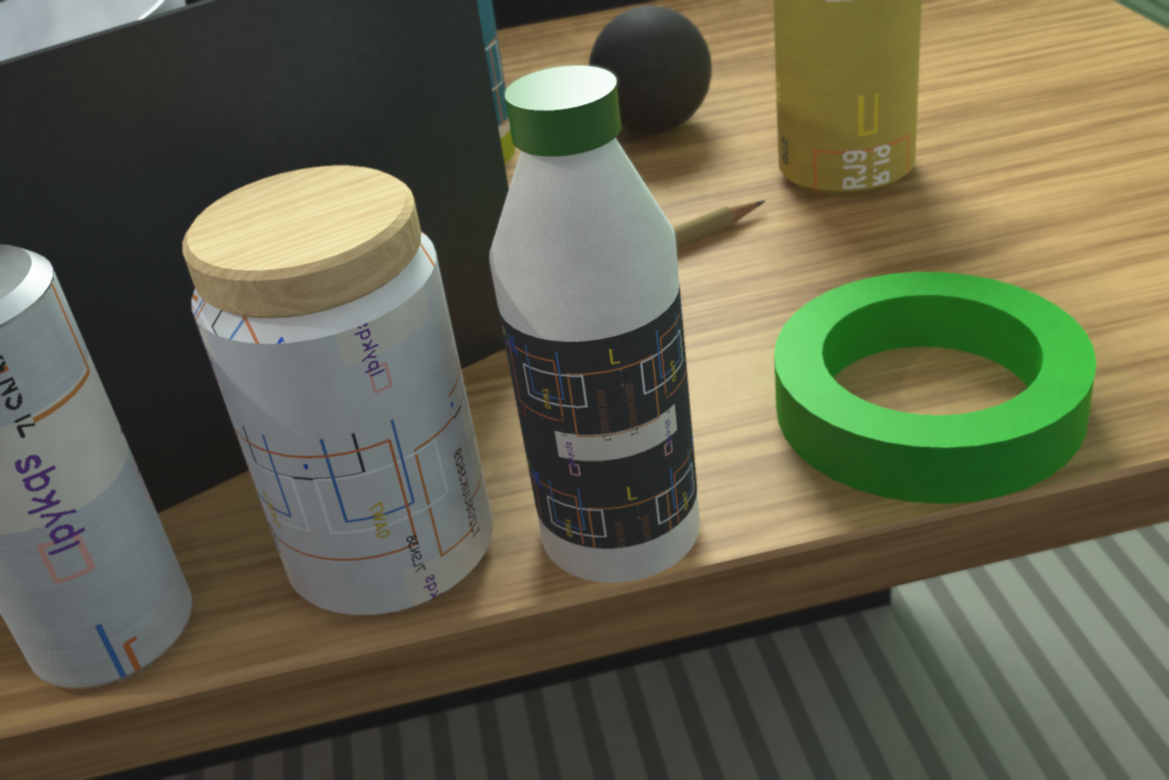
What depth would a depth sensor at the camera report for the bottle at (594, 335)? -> Roughly 341 mm from the viewpoint.
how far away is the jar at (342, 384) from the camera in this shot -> I'd estimate 339 mm.
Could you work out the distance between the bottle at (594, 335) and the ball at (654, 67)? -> Roughly 327 mm in a straight line.
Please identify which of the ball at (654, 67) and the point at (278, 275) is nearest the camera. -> The point at (278, 275), it seems.
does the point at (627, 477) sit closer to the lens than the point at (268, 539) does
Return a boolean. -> True
